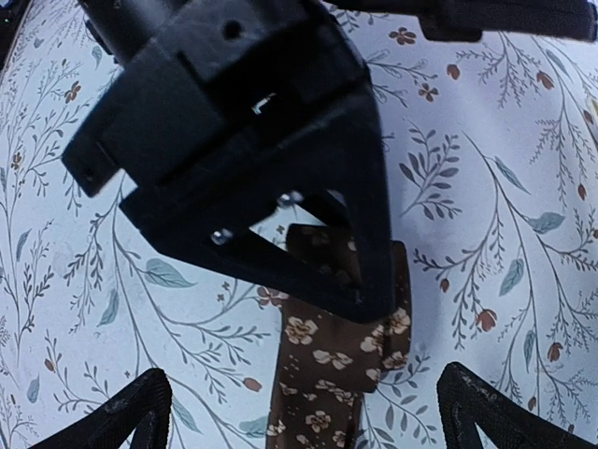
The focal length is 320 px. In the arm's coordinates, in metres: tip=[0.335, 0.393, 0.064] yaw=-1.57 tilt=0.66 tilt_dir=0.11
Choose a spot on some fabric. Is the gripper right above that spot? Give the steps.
Fabric: pixel (333, 359)
Going straight down, the gripper lands at: (307, 374)
Offset right in the image ≈ 0.010 m
Offset up in the image ≈ 0.005 m
Image right, in the arm's axes = (cos(yaw), sin(yaw)) = (cos(-1.57), sin(-1.57)) = (0.001, -1.000)
Image up, in the arm's axes = (-sin(yaw), cos(yaw)) = (1.000, 0.001)
Move = offset right × image right + offset up × image up = 0.010 × (0.001, -1.000) + 0.005 × (1.000, 0.001) = (0.005, -0.010) m
Goal = tip + move = (0.335, 0.393) + (0.005, -0.010) = (0.340, 0.383) m
Length of the move = √(0.005² + (-0.010)²) = 0.011 m
Lined up (within 0.02 m)? 0.011 < 0.02, so yes
